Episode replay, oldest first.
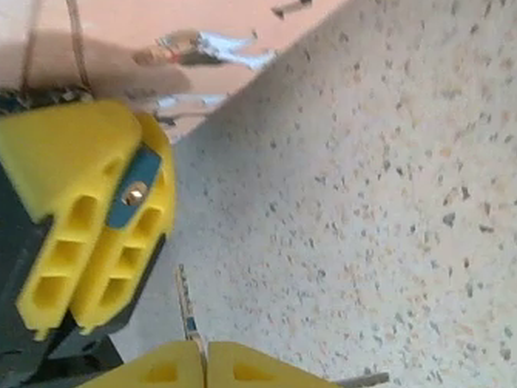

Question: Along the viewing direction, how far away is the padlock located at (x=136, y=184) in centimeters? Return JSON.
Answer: {"value_cm": 17}

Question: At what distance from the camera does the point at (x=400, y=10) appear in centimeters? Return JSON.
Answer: {"value_cm": 17}

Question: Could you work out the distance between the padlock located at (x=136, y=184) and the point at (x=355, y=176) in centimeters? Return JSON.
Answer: {"value_cm": 7}

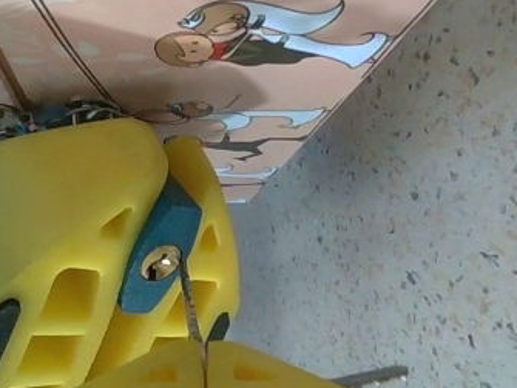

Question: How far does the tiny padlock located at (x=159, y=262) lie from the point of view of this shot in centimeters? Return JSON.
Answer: {"value_cm": 11}

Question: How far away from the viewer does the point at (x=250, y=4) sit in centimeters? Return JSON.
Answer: {"value_cm": 9}

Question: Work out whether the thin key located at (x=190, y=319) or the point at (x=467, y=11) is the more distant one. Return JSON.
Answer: {"value": "point at (x=467, y=11)"}

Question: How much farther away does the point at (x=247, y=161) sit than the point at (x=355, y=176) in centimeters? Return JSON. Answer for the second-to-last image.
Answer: {"value_cm": 7}

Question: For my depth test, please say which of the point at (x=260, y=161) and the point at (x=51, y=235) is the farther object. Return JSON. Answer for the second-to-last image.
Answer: {"value": "point at (x=260, y=161)"}

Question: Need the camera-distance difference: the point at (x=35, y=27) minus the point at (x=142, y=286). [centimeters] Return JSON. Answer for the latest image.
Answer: {"value_cm": -2}

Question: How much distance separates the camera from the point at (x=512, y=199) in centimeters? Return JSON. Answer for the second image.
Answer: {"value_cm": 14}

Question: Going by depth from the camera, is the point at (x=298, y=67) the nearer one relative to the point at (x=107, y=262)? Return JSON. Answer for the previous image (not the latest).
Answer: {"value": false}

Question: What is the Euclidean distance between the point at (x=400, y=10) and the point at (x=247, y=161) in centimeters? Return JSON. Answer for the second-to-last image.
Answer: {"value_cm": 11}

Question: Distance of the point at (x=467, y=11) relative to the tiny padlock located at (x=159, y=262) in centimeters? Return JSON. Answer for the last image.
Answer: {"value_cm": 10}

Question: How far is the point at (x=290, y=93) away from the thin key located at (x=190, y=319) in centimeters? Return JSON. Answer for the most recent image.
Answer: {"value_cm": 5}

